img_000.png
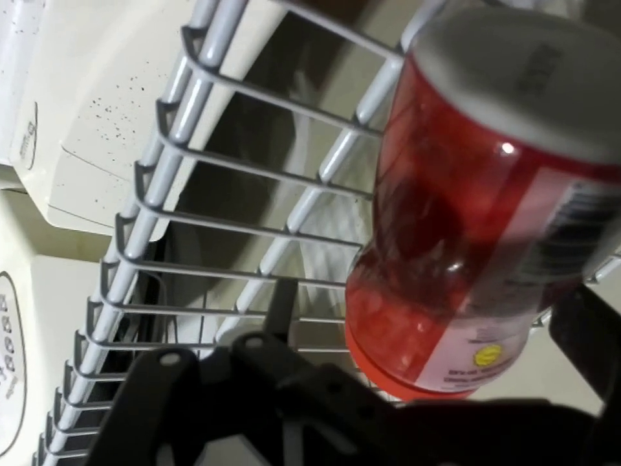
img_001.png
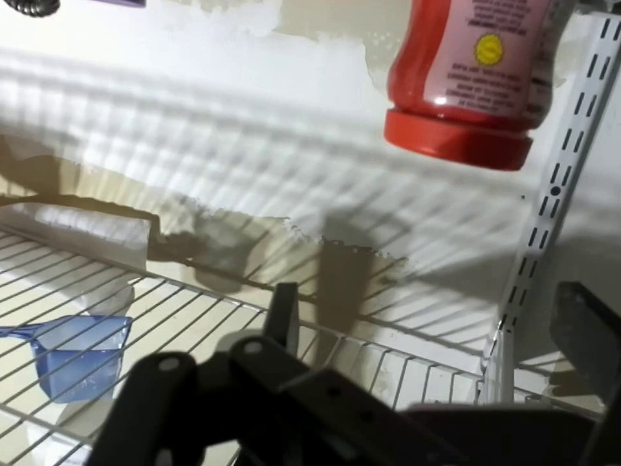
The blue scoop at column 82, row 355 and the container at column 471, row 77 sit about 43.2 centimetres from each other.
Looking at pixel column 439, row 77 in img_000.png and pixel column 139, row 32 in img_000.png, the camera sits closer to pixel column 439, row 77 in img_000.png.
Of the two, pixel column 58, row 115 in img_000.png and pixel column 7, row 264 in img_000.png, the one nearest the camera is pixel column 58, row 115 in img_000.png.
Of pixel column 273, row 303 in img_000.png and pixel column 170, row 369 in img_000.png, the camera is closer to pixel column 170, row 369 in img_000.png.
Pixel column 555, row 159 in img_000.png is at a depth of 9.1 centimetres.
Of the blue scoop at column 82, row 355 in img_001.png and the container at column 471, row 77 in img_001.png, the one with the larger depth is the blue scoop.
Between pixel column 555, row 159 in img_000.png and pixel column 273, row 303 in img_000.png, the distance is 8.5 centimetres.
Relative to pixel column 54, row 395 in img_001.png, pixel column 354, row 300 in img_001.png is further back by 11.1 centimetres.
